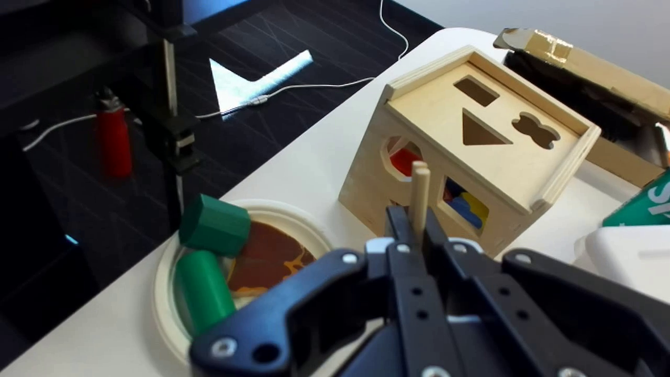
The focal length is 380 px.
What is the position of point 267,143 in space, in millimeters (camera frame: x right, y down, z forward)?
(-298, -194, 1614)

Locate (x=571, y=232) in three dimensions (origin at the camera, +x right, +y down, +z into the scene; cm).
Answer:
(28.9, 5.4, 47.6)

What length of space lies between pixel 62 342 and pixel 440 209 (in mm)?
280

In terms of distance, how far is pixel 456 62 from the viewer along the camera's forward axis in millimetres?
356

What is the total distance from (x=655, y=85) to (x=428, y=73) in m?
0.396

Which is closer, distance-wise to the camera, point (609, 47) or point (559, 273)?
point (559, 273)

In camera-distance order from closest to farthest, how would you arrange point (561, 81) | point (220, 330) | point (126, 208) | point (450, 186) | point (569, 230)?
point (220, 330), point (450, 186), point (569, 230), point (561, 81), point (126, 208)

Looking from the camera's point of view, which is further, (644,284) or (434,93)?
(434,93)

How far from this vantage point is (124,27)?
0.226 meters

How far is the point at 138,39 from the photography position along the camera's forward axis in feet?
0.730

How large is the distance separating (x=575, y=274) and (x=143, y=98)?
26.8cm

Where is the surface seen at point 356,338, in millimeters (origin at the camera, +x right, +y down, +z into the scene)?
(6, 48, 123)

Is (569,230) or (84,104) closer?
(569,230)

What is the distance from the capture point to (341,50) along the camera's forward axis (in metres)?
2.277

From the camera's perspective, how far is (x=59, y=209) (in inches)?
45.94

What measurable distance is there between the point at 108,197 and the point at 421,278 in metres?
1.359

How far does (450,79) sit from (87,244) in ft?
3.826

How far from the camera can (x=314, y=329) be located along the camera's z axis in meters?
0.104

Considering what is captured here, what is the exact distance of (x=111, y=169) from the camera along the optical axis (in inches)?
13.92

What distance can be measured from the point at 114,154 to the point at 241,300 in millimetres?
178

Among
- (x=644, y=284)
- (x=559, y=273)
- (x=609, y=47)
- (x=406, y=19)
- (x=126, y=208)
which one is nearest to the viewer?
(x=559, y=273)

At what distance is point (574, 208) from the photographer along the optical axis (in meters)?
0.508

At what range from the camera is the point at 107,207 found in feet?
3.968
